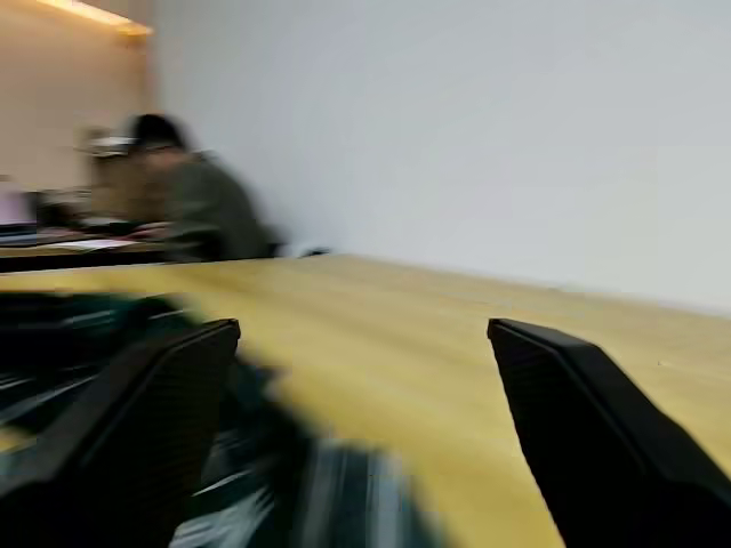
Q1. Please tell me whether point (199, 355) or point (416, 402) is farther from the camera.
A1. point (416, 402)

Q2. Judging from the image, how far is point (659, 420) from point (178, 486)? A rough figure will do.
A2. It comes to 0.09 m.

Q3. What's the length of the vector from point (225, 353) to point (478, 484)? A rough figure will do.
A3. roughly 0.18 m

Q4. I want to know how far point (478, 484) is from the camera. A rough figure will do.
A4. Looks like 0.21 m.

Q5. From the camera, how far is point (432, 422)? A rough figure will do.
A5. Point (432, 422) sits about 0.27 m away.

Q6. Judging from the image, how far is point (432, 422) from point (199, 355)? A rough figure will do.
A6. approx 0.22 m

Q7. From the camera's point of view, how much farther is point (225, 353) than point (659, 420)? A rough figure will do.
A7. Approximately 0.04 m.

